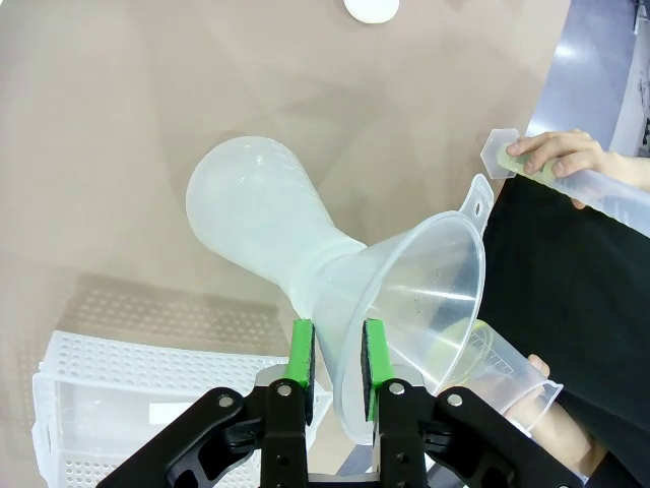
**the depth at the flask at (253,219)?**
Approximately 22.4 cm.

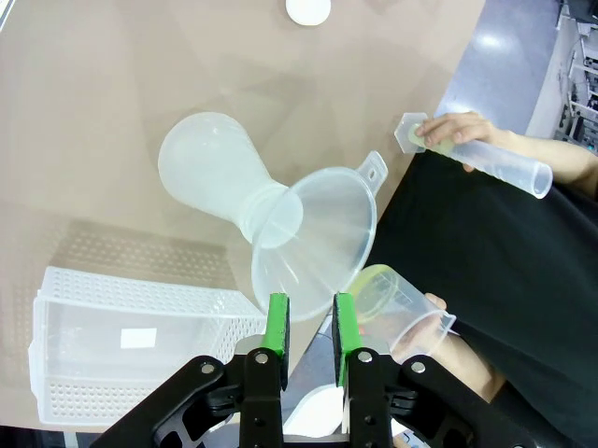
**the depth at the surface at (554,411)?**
Approximately 34.8 cm.

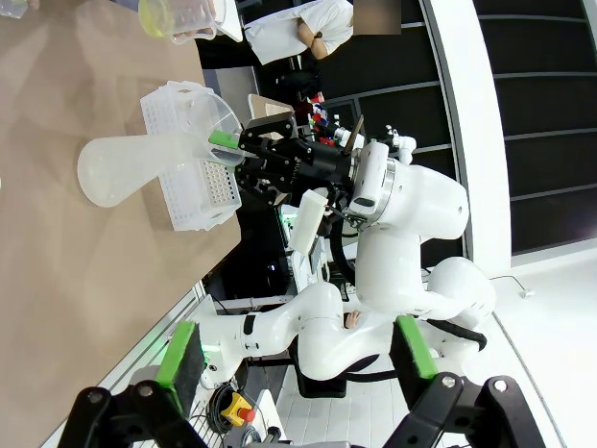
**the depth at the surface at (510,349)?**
Approximately 286.9 cm.

